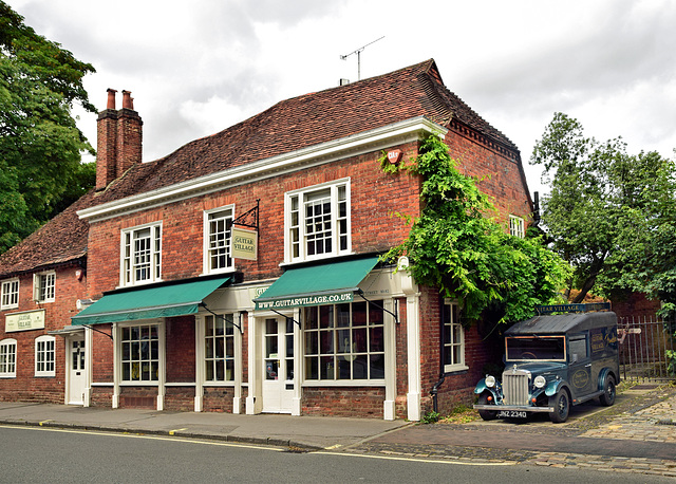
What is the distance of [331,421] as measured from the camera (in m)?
13.7

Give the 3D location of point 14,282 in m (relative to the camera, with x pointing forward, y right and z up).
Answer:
(25.23, -12.95, -1.63)

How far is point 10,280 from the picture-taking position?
25344mm

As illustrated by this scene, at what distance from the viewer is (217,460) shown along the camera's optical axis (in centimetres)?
982

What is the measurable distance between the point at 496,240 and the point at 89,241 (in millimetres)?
14120

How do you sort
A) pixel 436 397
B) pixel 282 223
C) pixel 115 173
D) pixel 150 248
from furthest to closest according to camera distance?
1. pixel 115 173
2. pixel 150 248
3. pixel 282 223
4. pixel 436 397

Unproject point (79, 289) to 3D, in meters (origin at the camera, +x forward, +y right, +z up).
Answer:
(22.38, -9.16, -1.67)

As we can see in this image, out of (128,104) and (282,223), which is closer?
(282,223)

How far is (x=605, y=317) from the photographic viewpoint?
47.4 ft

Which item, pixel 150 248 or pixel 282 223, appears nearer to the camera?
pixel 282 223

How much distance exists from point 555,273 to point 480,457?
751 centimetres

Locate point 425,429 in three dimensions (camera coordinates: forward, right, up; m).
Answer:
(12.05, 1.66, -3.58)

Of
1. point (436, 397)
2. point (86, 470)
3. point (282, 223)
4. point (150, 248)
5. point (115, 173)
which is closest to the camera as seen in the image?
point (86, 470)

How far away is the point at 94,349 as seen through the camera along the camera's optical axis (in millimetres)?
20609

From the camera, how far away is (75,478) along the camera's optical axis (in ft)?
27.8

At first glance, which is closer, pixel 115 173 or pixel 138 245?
pixel 138 245

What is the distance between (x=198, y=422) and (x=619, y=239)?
52.8 feet

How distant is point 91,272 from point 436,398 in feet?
43.8

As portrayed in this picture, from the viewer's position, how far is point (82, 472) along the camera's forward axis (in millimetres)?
8875

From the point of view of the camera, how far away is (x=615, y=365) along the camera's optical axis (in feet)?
48.4

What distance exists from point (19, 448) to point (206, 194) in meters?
8.45

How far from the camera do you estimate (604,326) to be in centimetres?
1437

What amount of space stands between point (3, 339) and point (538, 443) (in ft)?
73.3
